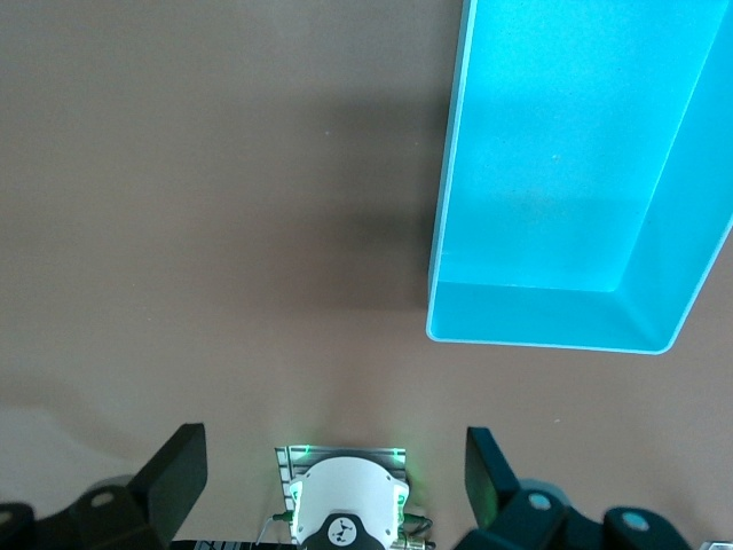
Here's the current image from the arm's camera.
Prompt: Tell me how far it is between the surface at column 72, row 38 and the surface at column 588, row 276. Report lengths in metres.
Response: Approx. 0.573 m

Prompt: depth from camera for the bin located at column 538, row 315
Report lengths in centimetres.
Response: Approx. 46.7 cm

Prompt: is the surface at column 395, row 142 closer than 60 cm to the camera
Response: Yes

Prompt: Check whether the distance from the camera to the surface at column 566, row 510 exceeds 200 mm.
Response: No

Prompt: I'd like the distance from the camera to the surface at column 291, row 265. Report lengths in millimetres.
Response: Approx. 514 mm

